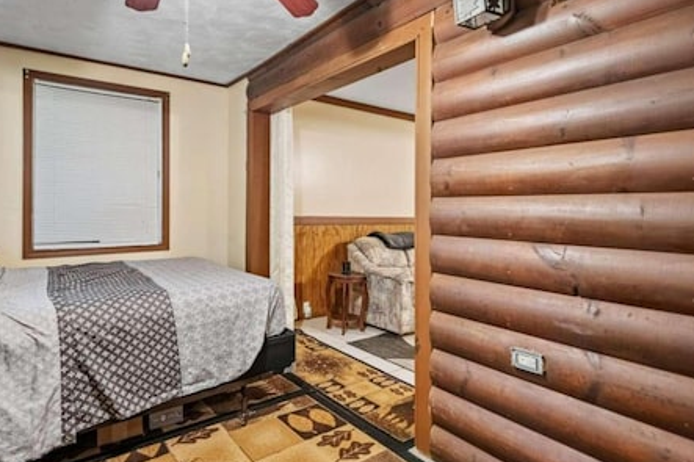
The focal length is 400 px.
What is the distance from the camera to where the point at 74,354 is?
1844 millimetres

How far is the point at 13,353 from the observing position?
170 centimetres

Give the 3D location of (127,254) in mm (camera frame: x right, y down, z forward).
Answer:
(-2020, 204, 3551)

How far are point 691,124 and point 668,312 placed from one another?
58 cm

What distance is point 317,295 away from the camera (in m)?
4.69

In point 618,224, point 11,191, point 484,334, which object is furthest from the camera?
point 11,191

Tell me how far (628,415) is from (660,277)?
474 millimetres

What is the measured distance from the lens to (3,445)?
1696 millimetres

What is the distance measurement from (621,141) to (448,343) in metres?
1.11

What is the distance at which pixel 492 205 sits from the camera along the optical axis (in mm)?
1787

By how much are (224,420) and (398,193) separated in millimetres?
3835

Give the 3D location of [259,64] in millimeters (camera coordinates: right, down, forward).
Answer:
(-789, -1481, 3416)

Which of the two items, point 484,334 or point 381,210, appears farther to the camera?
point 381,210

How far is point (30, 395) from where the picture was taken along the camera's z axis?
1.75m

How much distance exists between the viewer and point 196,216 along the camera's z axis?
3.95 metres

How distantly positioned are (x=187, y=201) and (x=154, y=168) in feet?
1.44

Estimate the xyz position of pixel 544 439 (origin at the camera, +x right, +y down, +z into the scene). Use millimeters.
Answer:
(749, 793, 1677)

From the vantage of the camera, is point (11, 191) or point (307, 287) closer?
point (11, 191)

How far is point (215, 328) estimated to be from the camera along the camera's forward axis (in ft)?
7.56

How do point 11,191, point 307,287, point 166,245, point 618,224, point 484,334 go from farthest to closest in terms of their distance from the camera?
point 307,287, point 166,245, point 11,191, point 484,334, point 618,224

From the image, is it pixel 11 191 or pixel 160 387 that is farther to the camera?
pixel 11 191

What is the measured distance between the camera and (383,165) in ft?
17.5

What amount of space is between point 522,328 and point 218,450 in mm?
1650
